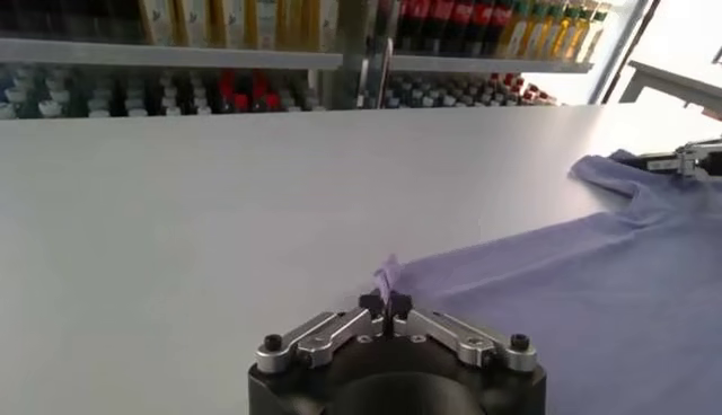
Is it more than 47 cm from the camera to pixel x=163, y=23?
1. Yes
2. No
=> 1. Yes
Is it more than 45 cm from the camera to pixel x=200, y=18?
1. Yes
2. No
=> 1. Yes
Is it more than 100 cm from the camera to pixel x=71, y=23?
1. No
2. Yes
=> 1. No
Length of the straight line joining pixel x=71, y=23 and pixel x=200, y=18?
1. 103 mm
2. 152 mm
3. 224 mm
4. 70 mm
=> 3. 224 mm
